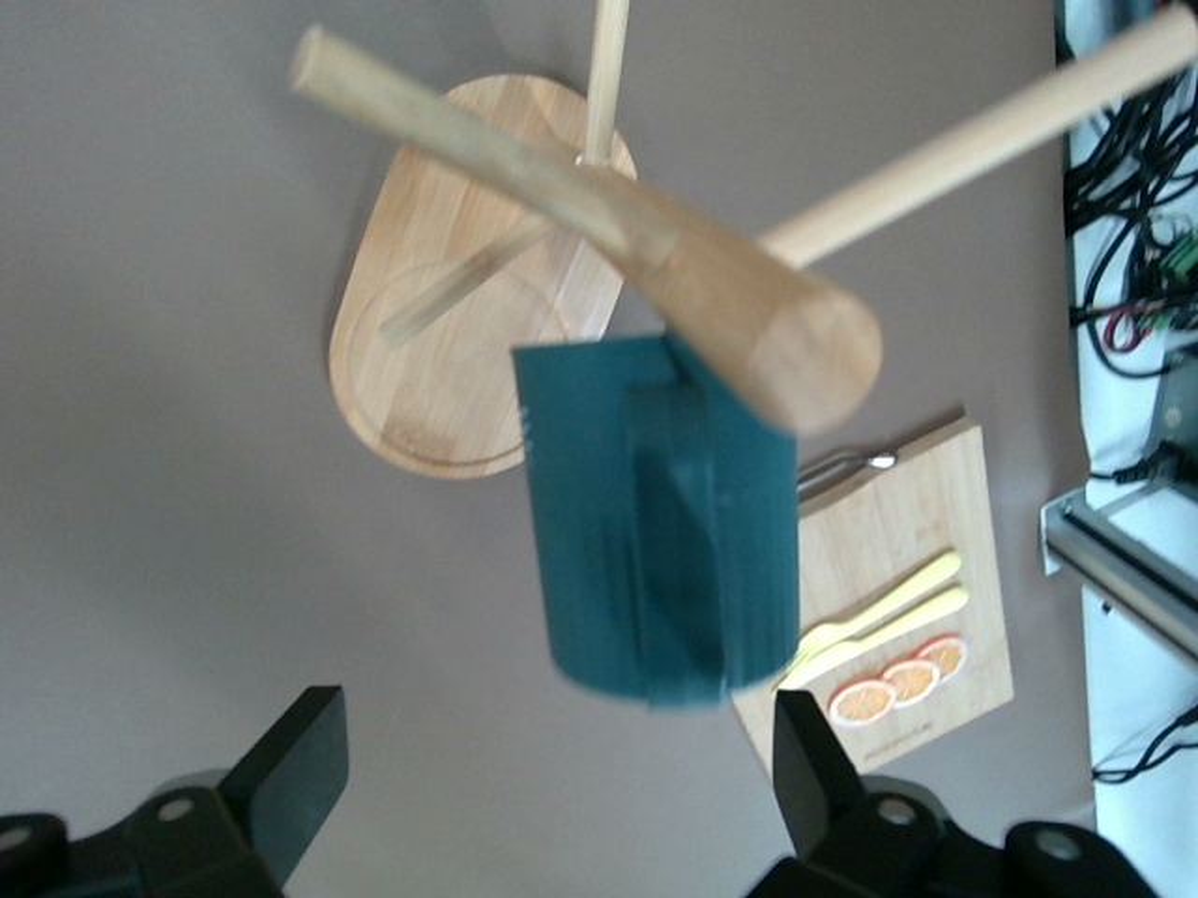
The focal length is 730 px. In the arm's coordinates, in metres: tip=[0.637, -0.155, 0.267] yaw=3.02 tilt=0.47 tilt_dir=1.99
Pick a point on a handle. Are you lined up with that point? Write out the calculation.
Handle: at (1146, 55)
Going straight down, the gripper lands at: (458, 352)
Error right in the picture: about 0.118 m
Error up in the picture: about 0.133 m
Picture right, in the arm's axes = (cos(yaw), sin(yaw)) = (cos(3.02), sin(3.02)) = (-0.993, 0.121)
Picture up, in the arm's axes = (-sin(yaw), cos(yaw)) = (-0.121, -0.993)
Move = error right * picture right + error up * picture up = 0.118 * (-0.993, 0.121) + 0.133 * (-0.121, -0.993) = (-0.133, -0.118) m
Target = tip + move = (0.637, -0.155) + (-0.133, -0.118) = (0.504, -0.273) m
Length of the move = sqrt((-0.133)^2 + (-0.118)^2) = 0.178 m
Lined up (within 0.02 m)? 0.178 >= 0.02, so no
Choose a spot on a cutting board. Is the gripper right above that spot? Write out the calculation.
Cutting board: at (875, 528)
Going straight down, the gripper lands at: (458, 352)
Error right in the picture: about 0.279 m
Error up in the picture: about -0.162 m
Picture right, in the arm's axes = (cos(yaw), sin(yaw)) = (cos(3.02), sin(3.02)) = (-0.993, 0.121)
Picture up, in the arm's axes = (-sin(yaw), cos(yaw)) = (-0.121, -0.993)
Move = error right * picture right + error up * picture up = 0.279 * (-0.993, 0.121) + (-0.162) * (-0.121, -0.993) = (-0.257, 0.195) m
Target = tip + move = (0.637, -0.155) + (-0.257, 0.195) = (0.380, 0.040) m
Length of the move = sqrt((-0.257)^2 + 0.195^2) = 0.323 m
Lined up (within 0.02 m)? 0.323 >= 0.02, so no
